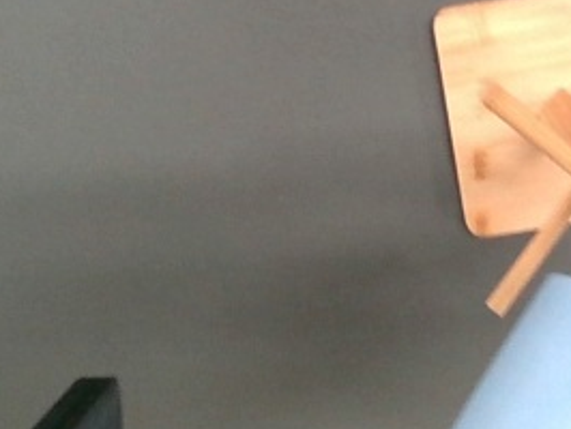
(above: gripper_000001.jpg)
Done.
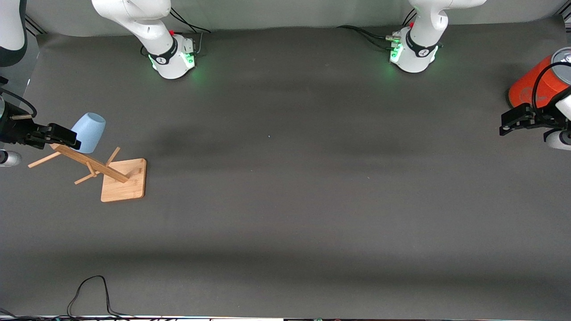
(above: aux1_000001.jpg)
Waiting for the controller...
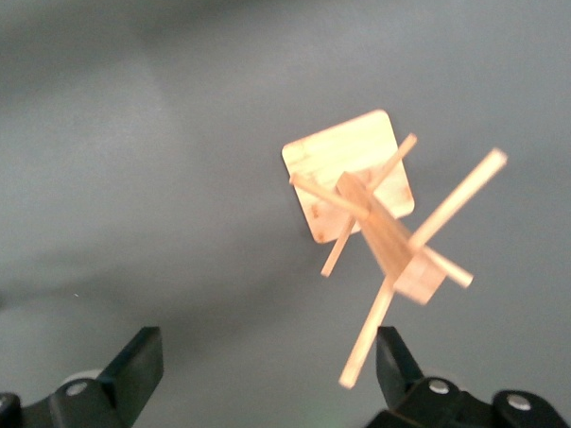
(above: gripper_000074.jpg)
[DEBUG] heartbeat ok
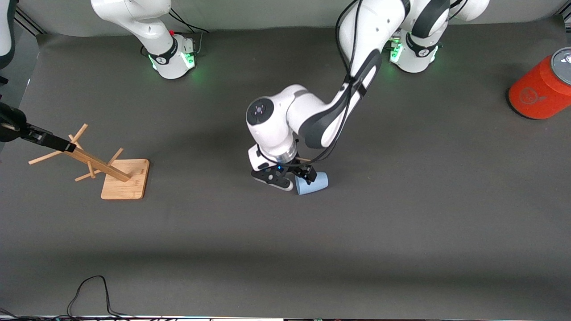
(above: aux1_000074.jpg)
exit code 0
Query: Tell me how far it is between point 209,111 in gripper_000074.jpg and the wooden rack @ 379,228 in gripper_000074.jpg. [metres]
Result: The distance of point 209,111 in gripper_000074.jpg from the wooden rack @ 379,228 in gripper_000074.jpg is about 0.348m.
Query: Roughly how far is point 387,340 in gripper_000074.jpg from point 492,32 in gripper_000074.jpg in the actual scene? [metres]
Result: From point 387,340 in gripper_000074.jpg to point 492,32 in gripper_000074.jpg it is 0.536m.
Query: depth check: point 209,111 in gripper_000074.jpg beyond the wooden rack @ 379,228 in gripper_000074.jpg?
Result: Yes
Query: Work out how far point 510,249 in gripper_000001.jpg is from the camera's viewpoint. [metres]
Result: Judging by eye, point 510,249 in gripper_000001.jpg is 0.587m from the camera.
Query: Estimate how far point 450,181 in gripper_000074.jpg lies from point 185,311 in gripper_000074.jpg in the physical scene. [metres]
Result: Between point 185,311 in gripper_000074.jpg and point 450,181 in gripper_000074.jpg, the distance is 0.477m.
